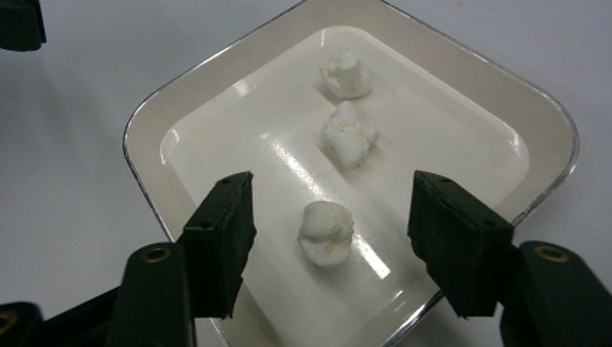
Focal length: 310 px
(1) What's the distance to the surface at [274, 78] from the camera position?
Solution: ~17.3cm
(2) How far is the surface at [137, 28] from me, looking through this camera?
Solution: ~22.1cm
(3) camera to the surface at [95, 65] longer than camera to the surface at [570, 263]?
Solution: Yes
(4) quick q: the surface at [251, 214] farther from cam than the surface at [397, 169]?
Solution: No
